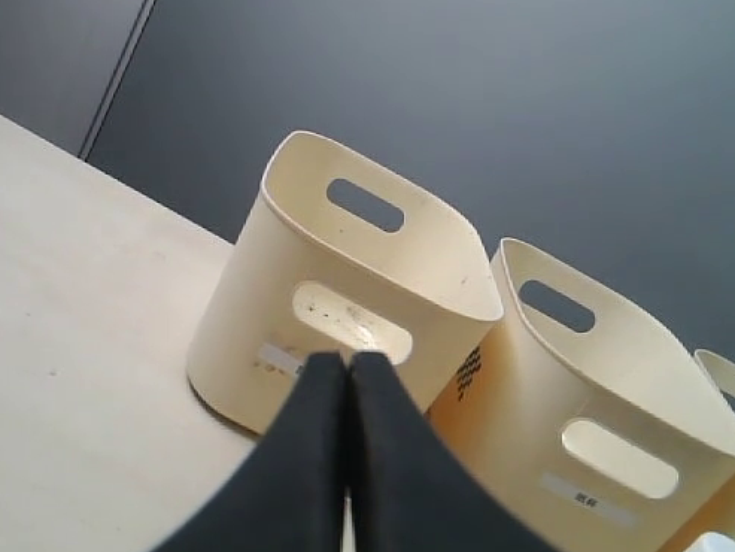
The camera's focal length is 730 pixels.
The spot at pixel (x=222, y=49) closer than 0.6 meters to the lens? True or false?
False.
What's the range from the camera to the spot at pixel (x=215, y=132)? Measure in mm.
The camera is 1090 millimeters from the spot at pixel (x=215, y=132).
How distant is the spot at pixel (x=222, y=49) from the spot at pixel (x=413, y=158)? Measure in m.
0.322 meters
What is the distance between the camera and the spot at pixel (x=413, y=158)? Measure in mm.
Close to 1036 millimeters.
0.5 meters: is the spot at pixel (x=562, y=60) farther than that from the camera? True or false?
True.
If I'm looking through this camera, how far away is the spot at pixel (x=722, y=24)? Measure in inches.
35.4 inches from the camera.
